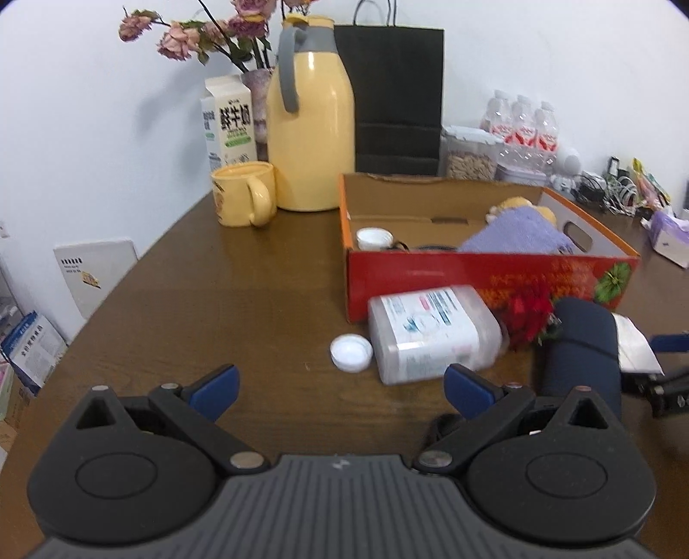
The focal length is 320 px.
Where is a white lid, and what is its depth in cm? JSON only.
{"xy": [351, 351], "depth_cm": 23.3}
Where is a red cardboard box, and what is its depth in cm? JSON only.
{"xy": [474, 271], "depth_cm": 24.1}
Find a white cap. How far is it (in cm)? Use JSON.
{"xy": [373, 238], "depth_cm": 37.0}
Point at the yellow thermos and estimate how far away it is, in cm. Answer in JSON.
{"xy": [310, 125], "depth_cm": 41.5}
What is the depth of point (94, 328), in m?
0.263
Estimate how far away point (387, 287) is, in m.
0.248
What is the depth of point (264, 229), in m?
0.438
